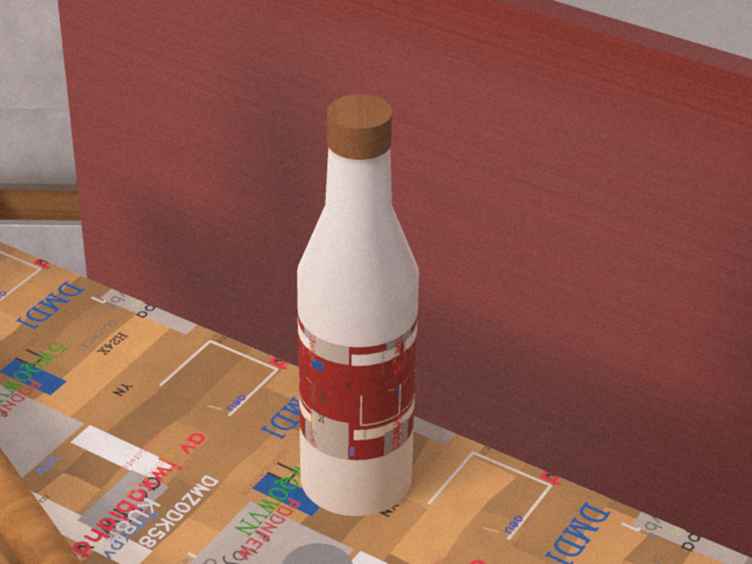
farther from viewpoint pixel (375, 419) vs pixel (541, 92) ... Pixel (541, 92)
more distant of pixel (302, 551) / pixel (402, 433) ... Pixel (402, 433)
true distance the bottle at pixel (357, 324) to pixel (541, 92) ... 30.6 cm
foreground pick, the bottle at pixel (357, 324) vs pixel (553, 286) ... The bottle at pixel (357, 324)
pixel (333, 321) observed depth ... 85.8 cm
